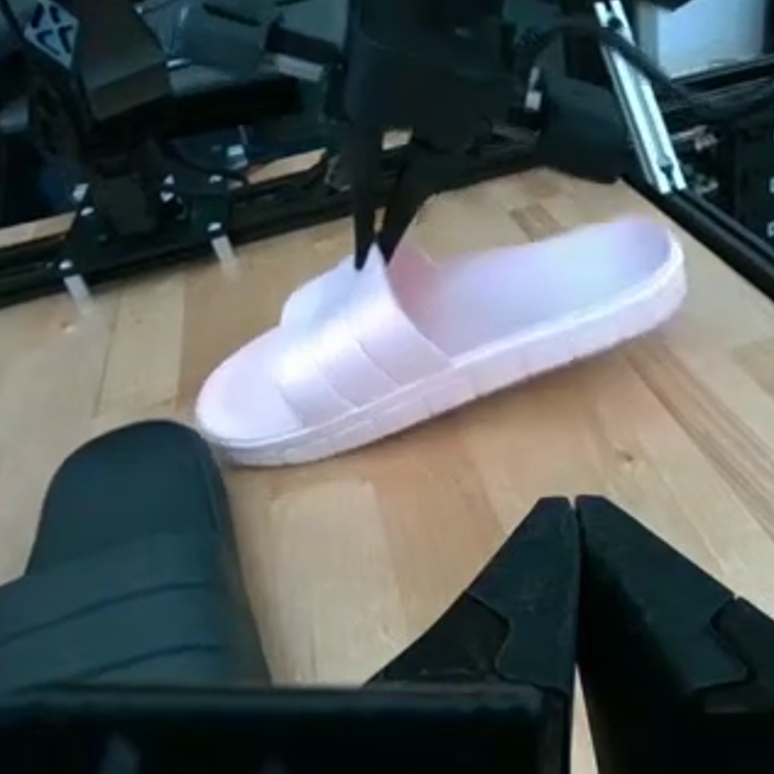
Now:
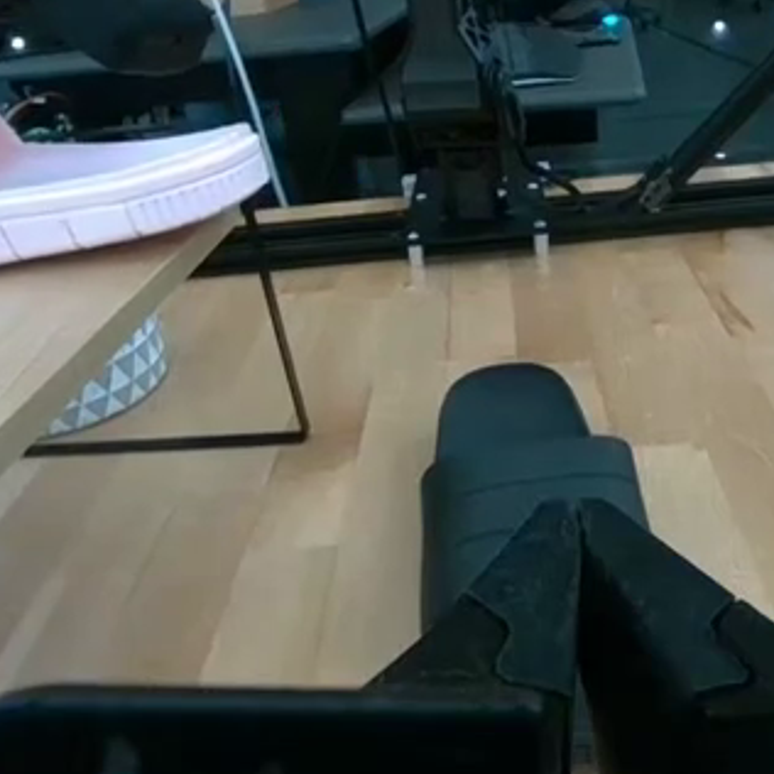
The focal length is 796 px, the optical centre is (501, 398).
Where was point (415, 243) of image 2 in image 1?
[71, 273]
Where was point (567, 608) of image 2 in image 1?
on the gripper
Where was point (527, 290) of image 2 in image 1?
[201, 308]
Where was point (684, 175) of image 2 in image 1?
[374, 142]
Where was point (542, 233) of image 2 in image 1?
[220, 236]
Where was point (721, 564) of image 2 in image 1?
[367, 636]
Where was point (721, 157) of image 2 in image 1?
hidden
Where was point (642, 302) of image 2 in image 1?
hidden
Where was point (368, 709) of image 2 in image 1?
on the gripper
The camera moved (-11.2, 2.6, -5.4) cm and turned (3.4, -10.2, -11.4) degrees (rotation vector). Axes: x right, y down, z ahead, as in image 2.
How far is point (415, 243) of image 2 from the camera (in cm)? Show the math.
Same point in image 1: (71, 273)
Lens distortion: small
With the camera's turn undone = (71, 273) rotated by (-3.4, 10.2, 11.4) degrees = (267, 266)
Parallax in x = 267 − 415 = -148 px
Pixels from centre = 267 − 501 = -234 px
Depth = (focal length × move right − pixels from centre × move ahead) / parallax = (796 × (-11.2) − (-234) × (-5.4)) / (-148) = (-8915.2 − 1263.6) / (-148) = -10178.8 / (-148) = 68.8 cm
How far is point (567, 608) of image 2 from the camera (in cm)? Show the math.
Same point in image 1: it moves with the camera, so can't triangulate
Depth by eye ≈ 7.3 cm
